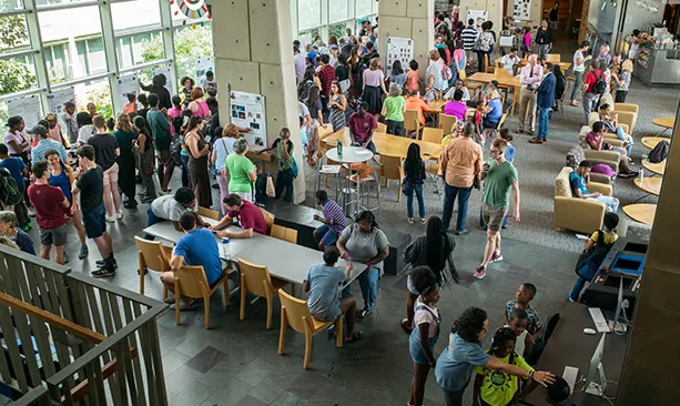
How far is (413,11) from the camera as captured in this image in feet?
46.0

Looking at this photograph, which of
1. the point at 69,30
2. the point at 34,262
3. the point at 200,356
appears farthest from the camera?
the point at 69,30

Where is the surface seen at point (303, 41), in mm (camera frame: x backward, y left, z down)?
(-16974, 1014, -4467)

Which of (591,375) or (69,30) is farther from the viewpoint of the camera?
(69,30)

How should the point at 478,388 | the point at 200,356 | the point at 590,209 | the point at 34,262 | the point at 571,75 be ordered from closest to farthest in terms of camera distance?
the point at 34,262 → the point at 478,388 → the point at 200,356 → the point at 590,209 → the point at 571,75

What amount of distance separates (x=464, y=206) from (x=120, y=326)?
5.66 meters

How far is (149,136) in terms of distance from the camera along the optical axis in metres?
9.17

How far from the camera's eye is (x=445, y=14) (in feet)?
79.3

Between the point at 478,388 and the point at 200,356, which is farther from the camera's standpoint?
the point at 200,356

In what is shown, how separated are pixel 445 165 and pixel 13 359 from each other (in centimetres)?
562

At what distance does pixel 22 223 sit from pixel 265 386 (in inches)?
197

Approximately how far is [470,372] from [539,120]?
8.82m

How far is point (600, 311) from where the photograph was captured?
5609mm

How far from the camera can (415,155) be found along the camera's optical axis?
8.23 metres

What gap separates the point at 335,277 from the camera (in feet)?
18.5

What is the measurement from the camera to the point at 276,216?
25.9ft

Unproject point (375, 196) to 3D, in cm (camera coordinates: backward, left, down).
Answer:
(-988, -57, -10)

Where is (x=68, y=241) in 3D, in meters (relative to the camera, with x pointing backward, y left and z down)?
(-8.44, 3.76, 0.53)

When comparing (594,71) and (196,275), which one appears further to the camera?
(594,71)

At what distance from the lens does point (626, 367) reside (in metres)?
3.97

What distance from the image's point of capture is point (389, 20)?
14352 millimetres

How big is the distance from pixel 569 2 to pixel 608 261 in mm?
23794

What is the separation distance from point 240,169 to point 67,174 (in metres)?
2.07
